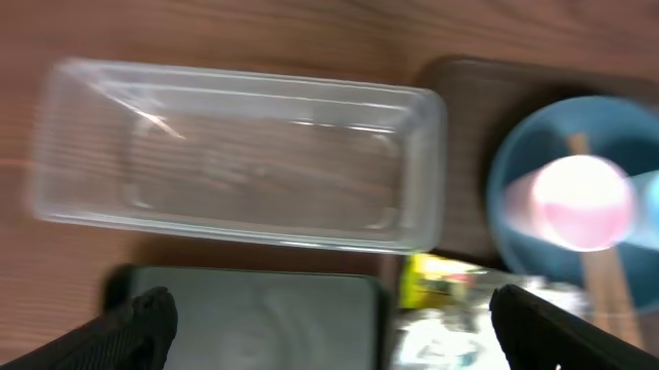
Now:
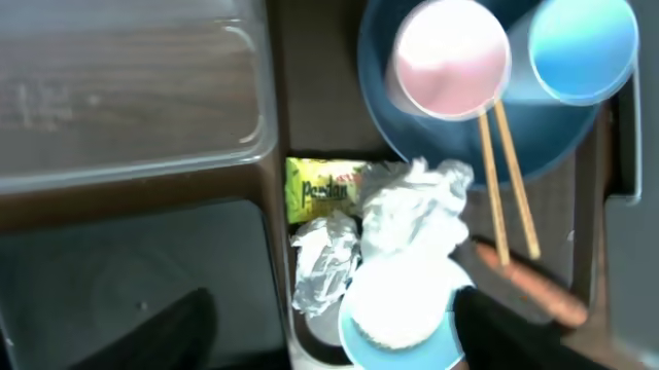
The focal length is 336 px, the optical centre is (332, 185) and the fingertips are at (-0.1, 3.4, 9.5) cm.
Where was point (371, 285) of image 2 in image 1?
out of view
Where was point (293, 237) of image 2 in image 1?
[401, 321]
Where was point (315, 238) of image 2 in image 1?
[424, 327]
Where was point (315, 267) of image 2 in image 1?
[419, 354]
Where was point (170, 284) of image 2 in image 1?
[287, 354]
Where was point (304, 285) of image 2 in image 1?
[402, 368]
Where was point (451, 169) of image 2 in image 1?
[566, 291]
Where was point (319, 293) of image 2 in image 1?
out of view
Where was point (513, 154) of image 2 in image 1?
[626, 290]
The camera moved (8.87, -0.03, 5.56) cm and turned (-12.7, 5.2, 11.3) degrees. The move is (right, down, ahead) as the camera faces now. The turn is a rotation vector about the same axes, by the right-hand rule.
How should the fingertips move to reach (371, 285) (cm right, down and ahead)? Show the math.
In image 1: out of view, so can't triangulate
Depth by eye ≈ 31.2 cm
Right of the camera = (x - centre x) * depth / focal length = (371 - 332) * 31.2 / 336 = 3.6 cm
Down from the camera = (y - centre y) * depth / focal length = (285 - 185) * 31.2 / 336 = 9.3 cm
Offset = (right, down, depth) - fingertips = (3.6, 9.3, 31.2) - (-0.1, 3.4, 9.5) = (3.7, 5.9, 21.7) cm
Would the fingertips close on that exact spot? no
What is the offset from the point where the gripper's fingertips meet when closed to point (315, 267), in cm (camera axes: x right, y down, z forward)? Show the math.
In image 1: (419, 354)
Lens distortion: small
With the camera's turn undone = (419, 354) rotated by (12.7, -5.2, -11.3) degrees = (403, 252)
Disparity in x = 403 - 315 = 88 px
Pixels from centre = 403 - 332 = 71 px
Depth = (focal length * move right - pixels from centre * move ahead) / disparity = (336 * 8.87 - 71 * 5.56) / 88 = (2980.32 - 394.76) / 88 = 2585.56 / 88 = 29.4 cm
Right of the camera = (x - centre x) * depth / focal length = (315 - 332) * 29.4 / 336 = -1.5 cm
Down from the camera = (y - centre y) * depth / focal length = (267 - 185) * 29.4 / 336 = 7.2 cm
Offset = (right, down, depth) - fingertips = (-1.5, 7.2, 29.4) - (-0.1, 3.4, 9.5) = (-1.4, 3.8, 19.9) cm
Would the fingertips close on that exact spot? no
